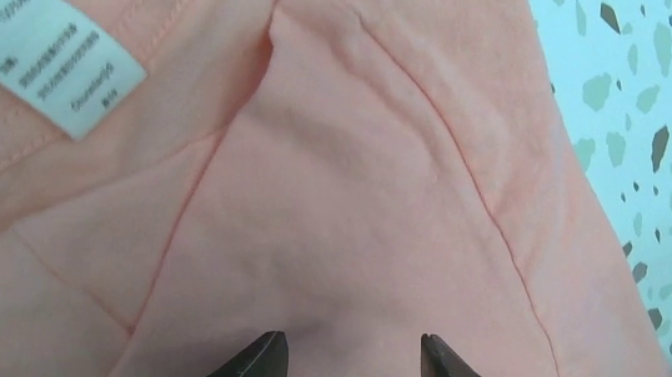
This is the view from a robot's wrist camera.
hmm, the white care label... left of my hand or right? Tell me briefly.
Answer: From what I can see, left.
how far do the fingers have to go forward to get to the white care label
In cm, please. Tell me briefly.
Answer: 3.9 cm ahead.
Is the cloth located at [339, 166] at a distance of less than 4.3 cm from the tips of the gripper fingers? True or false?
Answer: false
